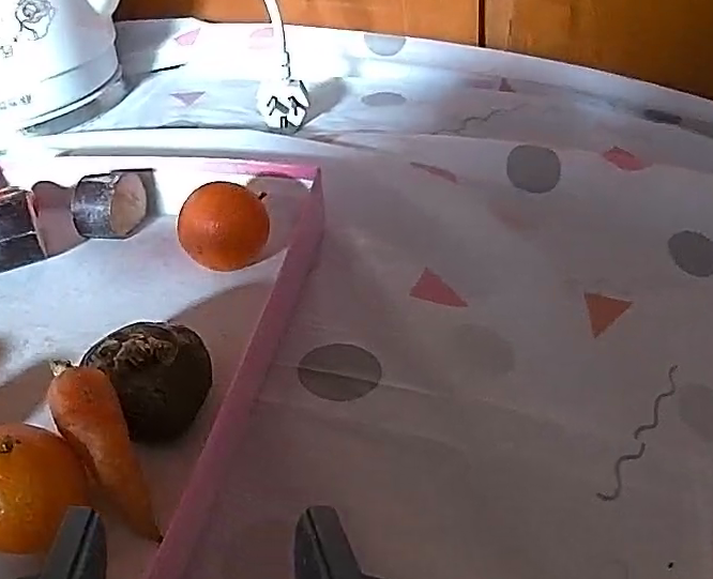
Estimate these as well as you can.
From the viewpoint of this photo, point [682, 204] is 33.2 centimetres away.
Given point [149, 377] and point [403, 363], the farther one from the lens is point [403, 363].
The range from the camera to point [96, 131] is 40.3 centimetres.
Straight-line distance, point [403, 363] to point [682, 204]: 20.3 centimetres.
Of point [529, 94] and point [520, 366], the one nearer the lens is point [520, 366].
